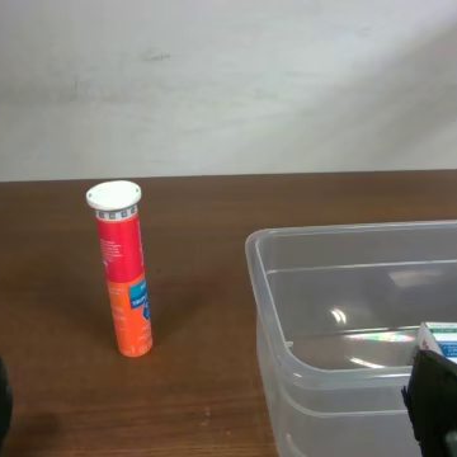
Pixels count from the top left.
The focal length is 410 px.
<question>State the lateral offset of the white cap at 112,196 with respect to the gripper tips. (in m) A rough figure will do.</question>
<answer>left 0.06 m</answer>
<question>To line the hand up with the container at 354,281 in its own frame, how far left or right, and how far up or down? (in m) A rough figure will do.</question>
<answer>right 0.11 m, then down 0.10 m</answer>
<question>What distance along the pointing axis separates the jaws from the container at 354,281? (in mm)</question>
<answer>~196 mm</answer>
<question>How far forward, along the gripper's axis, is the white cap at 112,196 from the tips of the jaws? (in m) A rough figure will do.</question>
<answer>~0.17 m</answer>
